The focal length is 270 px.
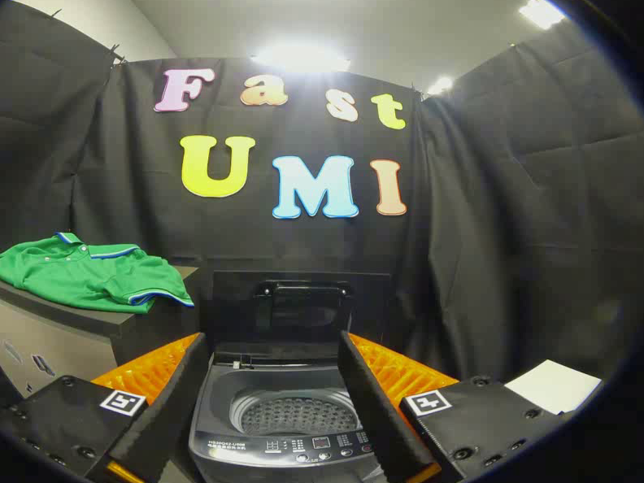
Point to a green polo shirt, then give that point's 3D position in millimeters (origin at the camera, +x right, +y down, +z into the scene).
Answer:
(85, 273), at (-331, 58, 266)

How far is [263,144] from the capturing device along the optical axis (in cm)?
107.2

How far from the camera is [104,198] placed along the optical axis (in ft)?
2.643

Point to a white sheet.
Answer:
(553, 385)

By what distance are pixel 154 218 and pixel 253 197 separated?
427mm

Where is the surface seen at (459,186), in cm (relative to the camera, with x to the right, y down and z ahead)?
(65.3, -28.2, 111.2)

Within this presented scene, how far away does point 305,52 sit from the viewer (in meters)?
2.158

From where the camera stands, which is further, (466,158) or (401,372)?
(466,158)

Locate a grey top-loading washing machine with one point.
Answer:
(280, 437)

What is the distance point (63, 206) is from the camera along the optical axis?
2.161ft

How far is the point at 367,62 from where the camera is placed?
228.1cm

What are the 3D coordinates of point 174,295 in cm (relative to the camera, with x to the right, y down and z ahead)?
(-18.4, 8.1, 29.5)

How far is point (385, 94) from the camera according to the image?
128.9 cm

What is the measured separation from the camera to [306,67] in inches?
45.72

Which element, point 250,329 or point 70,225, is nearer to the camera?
point 250,329

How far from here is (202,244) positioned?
0.983 metres

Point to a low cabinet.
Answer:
(36, 336)

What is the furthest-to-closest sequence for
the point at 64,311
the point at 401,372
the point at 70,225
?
the point at 70,225
the point at 64,311
the point at 401,372

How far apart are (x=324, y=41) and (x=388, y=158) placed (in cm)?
203.0

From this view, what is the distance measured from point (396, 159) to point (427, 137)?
0.955 ft

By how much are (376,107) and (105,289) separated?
146.3 cm
